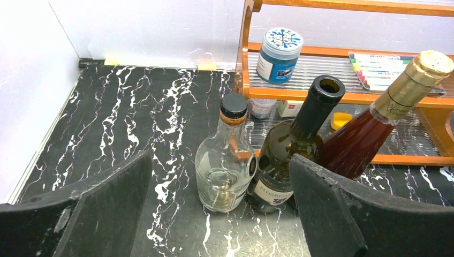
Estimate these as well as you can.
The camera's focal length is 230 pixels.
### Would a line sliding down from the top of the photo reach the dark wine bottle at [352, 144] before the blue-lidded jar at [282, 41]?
no

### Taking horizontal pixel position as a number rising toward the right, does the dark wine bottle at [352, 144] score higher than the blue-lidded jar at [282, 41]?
yes

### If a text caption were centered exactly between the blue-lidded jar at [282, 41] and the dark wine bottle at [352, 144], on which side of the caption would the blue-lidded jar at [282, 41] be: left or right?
left

